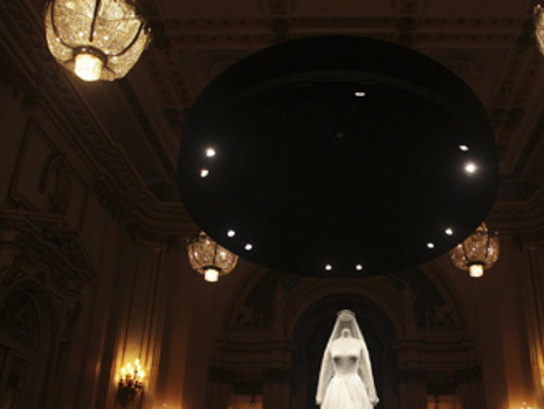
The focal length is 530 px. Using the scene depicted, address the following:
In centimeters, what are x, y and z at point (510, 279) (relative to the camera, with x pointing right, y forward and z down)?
(526, 1096, 164)

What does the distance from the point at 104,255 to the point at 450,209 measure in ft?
31.2

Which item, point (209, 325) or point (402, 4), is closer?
point (402, 4)

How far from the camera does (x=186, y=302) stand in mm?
11881

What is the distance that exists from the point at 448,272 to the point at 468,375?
2396mm

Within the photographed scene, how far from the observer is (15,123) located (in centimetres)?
823

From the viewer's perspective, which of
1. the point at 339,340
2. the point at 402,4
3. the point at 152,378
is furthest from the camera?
the point at 152,378

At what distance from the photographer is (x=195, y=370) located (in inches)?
444

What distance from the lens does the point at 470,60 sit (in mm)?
8870

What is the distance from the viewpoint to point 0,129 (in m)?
7.84

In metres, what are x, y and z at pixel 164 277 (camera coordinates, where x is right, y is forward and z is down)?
(-2.30, 11.93, 1.62)

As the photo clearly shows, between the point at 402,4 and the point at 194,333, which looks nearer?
the point at 402,4

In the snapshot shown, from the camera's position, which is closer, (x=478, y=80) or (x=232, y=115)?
(x=232, y=115)

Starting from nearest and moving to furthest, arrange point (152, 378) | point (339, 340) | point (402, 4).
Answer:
point (339, 340)
point (402, 4)
point (152, 378)

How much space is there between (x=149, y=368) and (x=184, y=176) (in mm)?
9759

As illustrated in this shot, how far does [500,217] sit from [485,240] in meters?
6.11

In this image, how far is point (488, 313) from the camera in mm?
10868

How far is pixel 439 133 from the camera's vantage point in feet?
6.22

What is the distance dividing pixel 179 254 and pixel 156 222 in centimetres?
88

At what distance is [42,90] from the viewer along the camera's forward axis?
8765 mm

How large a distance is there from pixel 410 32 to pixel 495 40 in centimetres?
140

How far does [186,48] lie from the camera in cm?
919

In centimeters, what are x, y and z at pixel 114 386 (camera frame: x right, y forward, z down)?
(-292, 1031, 346)
